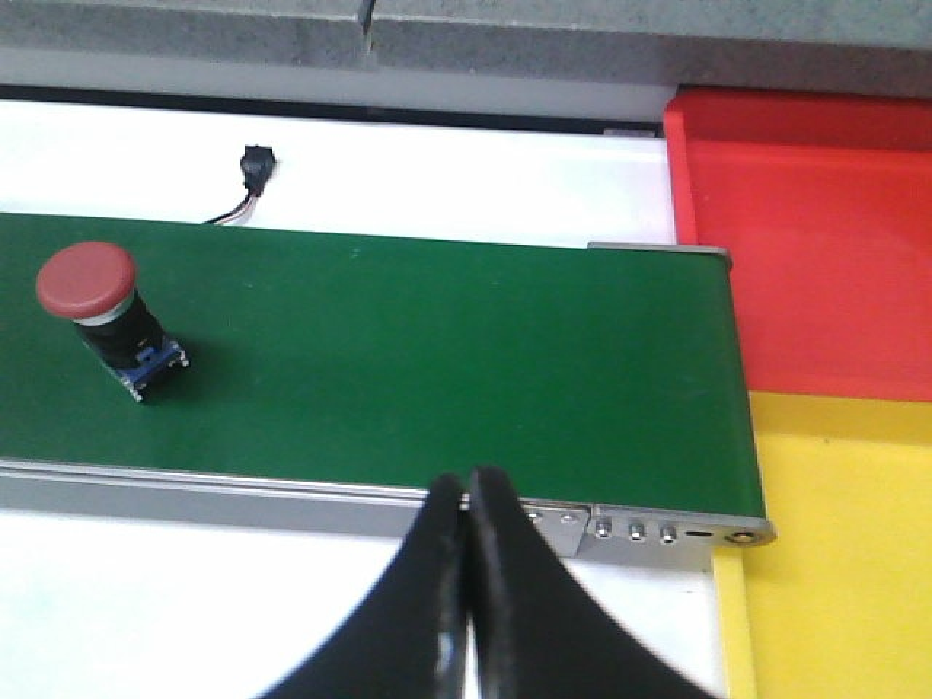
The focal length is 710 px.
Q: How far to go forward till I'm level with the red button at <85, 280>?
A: 7.4in.
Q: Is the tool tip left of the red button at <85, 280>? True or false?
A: False
